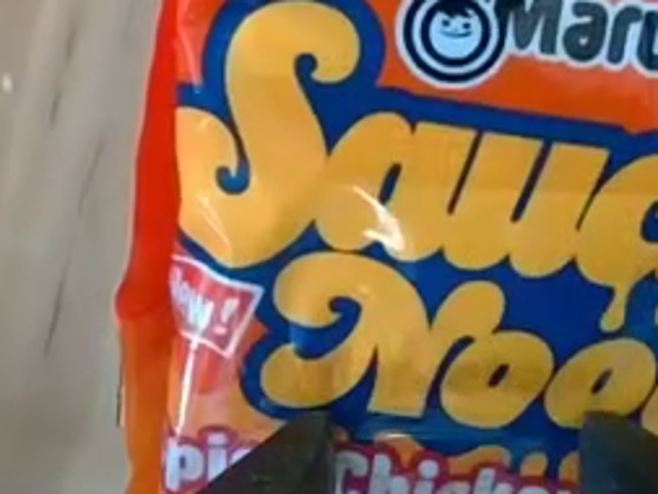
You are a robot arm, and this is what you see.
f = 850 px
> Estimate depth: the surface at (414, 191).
9.3 centimetres
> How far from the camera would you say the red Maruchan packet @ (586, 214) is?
9.3 centimetres
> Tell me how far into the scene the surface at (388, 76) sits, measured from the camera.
8.9 centimetres
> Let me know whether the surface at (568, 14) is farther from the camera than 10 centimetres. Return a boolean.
false
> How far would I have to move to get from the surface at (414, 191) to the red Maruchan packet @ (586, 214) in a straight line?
1.9 centimetres
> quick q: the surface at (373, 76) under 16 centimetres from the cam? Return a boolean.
true
